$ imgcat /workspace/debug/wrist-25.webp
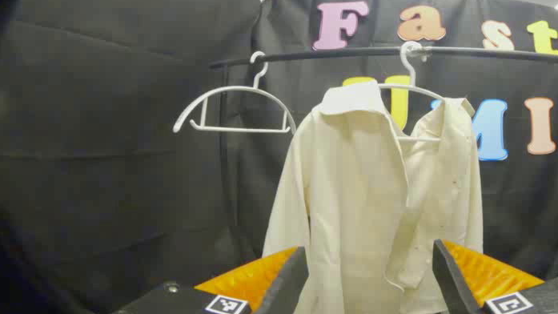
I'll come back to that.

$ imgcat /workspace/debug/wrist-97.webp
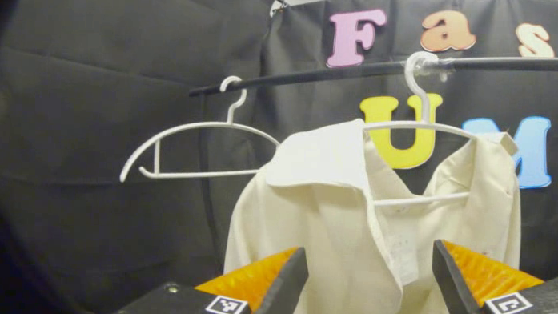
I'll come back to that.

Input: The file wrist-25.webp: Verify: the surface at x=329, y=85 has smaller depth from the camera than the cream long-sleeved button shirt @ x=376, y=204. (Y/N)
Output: N.
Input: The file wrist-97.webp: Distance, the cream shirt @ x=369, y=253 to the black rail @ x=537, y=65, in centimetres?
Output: About 28.8 cm.
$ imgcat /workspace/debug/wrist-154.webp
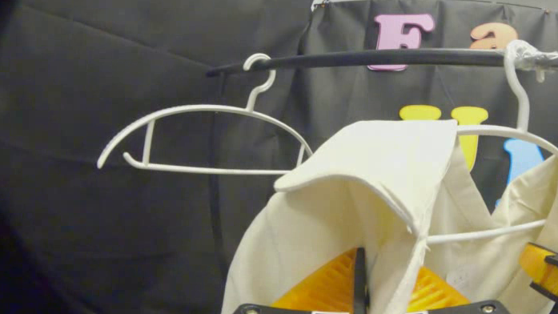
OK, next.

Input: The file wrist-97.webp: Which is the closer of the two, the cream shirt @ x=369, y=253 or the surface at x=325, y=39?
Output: The cream shirt @ x=369, y=253.
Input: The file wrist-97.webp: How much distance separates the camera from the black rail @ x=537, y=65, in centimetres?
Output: About 15.1 cm.
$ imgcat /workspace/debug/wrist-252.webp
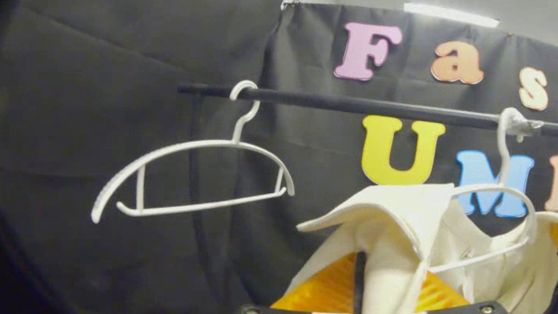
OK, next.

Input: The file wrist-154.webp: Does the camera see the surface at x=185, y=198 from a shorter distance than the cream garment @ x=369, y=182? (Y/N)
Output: N.
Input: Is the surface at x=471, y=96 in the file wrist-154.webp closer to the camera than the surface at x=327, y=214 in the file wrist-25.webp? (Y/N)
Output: N.
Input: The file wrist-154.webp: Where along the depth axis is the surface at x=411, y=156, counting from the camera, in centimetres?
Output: About 11.6 cm.
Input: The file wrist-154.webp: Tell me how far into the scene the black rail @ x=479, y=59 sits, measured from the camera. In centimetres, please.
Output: About 15.9 cm.
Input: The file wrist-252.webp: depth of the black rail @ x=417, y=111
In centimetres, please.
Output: About 23.7 cm.
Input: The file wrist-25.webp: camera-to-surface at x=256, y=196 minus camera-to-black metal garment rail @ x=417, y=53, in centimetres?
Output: About 90.0 cm.
